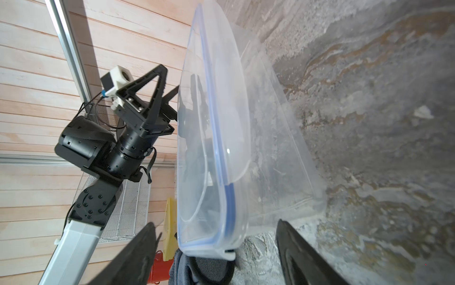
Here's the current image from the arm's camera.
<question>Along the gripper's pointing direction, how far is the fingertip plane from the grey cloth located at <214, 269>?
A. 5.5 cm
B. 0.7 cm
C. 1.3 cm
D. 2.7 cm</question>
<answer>A. 5.5 cm</answer>
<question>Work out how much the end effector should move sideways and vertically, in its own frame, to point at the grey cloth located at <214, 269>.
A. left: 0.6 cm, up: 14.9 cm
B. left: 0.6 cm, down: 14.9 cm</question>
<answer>B. left: 0.6 cm, down: 14.9 cm</answer>
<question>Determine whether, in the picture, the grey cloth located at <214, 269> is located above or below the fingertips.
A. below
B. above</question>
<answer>A. below</answer>
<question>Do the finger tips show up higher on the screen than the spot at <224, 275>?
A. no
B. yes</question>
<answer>B. yes</answer>
